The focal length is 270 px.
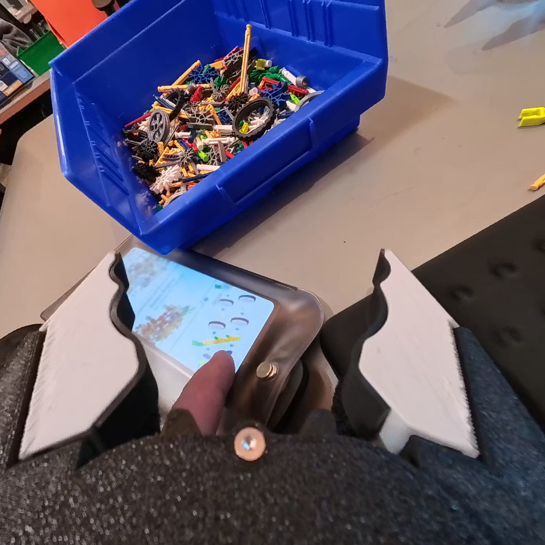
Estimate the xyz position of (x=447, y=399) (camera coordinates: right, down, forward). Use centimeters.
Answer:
(4.0, 3.0, 6.6)

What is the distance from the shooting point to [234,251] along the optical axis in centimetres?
21.4

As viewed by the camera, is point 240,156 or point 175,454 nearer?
point 175,454

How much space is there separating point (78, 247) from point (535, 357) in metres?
0.366

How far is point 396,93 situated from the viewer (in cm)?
24.1

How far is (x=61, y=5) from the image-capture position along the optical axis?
1144 mm

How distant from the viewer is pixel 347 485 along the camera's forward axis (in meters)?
0.047

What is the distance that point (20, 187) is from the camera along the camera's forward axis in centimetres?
40.9

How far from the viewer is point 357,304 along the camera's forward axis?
0.150 m

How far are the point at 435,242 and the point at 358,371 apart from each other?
13.2cm

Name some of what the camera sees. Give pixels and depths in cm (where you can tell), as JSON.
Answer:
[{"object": "grey table", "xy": [420, 193], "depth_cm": 18.8}, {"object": "clear pouch", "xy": [295, 312]}, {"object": "lime-yellow connector", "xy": [540, 117], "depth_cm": 18.2}]

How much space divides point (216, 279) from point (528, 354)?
0.534ft

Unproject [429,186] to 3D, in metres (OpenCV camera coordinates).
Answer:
(0.104, -0.058, 0.189)

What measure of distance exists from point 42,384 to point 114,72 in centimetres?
40.3

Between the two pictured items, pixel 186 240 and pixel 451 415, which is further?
pixel 186 240

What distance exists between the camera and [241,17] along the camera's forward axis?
293 millimetres

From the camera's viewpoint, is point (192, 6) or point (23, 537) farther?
point (192, 6)

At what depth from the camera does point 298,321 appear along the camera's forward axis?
0.158m
